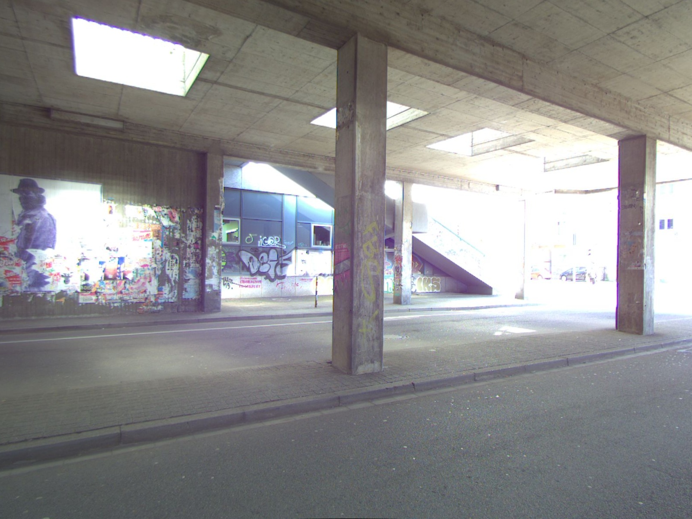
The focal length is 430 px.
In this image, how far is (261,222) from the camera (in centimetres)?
1700

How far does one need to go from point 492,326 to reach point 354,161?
20.4ft

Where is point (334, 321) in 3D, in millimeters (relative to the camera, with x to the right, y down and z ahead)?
(-144, 760, 5413)

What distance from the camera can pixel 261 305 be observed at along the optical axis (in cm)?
1357

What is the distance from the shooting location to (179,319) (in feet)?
35.7

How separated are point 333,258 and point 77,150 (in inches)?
350

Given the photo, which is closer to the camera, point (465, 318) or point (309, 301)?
point (465, 318)

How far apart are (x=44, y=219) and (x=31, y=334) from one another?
3.25m

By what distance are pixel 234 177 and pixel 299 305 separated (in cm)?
580

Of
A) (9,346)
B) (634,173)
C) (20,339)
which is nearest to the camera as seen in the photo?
(9,346)

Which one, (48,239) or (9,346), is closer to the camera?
(9,346)

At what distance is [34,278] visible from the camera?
10418mm

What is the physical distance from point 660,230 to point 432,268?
34.9 m

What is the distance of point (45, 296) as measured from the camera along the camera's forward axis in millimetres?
10573

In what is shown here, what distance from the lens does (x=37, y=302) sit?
34.3ft

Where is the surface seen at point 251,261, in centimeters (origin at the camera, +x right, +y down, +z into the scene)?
(-369, 5, 1679)

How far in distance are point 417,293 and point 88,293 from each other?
12.5 m

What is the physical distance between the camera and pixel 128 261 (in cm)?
1146

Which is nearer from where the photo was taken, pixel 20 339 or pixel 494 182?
pixel 20 339

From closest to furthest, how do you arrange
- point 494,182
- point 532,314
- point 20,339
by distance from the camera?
point 20,339
point 532,314
point 494,182

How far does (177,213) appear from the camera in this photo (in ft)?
39.7

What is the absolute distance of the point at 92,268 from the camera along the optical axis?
36.3 feet

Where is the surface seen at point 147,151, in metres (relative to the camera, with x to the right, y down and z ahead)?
(-5.39, -2.82, 11.69)
